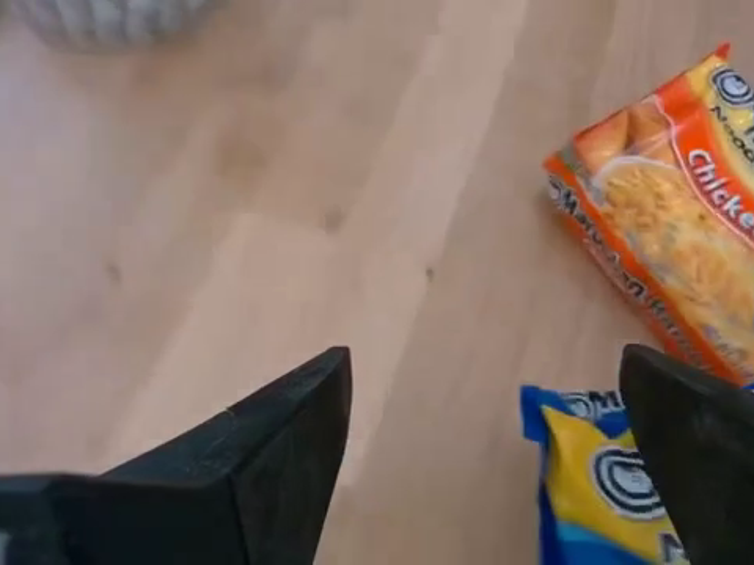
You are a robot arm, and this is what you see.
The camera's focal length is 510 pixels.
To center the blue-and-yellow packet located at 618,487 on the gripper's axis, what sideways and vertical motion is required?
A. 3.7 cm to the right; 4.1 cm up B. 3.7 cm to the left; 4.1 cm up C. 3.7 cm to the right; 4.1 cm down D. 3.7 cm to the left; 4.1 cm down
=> C
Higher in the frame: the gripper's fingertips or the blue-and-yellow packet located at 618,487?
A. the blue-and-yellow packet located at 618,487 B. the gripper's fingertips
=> B
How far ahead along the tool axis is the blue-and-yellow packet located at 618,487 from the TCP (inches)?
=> 0.5 in
